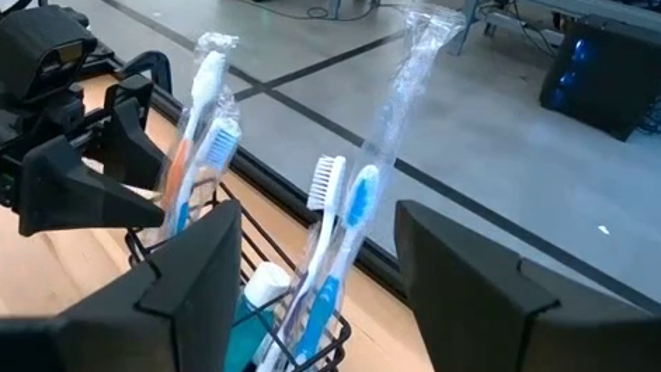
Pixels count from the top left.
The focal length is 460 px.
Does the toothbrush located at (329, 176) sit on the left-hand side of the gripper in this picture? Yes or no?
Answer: no
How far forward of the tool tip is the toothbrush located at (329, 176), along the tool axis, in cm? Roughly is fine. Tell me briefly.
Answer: I'd say 13 centimetres.
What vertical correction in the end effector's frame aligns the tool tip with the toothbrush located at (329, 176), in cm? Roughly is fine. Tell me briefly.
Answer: Go 5 centimetres down.
